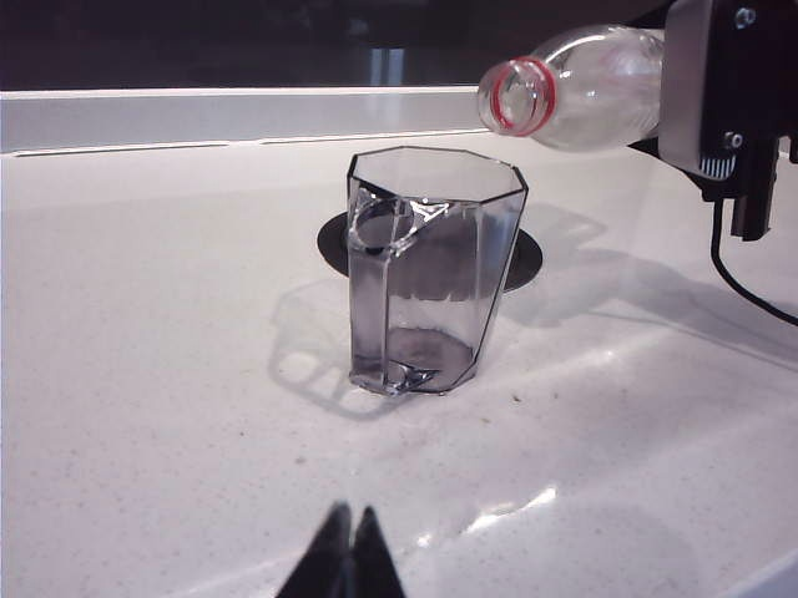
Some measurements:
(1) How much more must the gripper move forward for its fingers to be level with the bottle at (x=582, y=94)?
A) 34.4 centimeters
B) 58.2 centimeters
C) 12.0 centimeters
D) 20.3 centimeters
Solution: D)
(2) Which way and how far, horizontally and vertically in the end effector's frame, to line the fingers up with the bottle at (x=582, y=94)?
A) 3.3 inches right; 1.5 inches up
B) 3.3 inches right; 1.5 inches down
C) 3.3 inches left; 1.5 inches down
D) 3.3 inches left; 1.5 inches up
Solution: A)
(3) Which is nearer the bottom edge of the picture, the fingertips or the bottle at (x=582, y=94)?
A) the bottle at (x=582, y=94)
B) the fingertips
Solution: B)
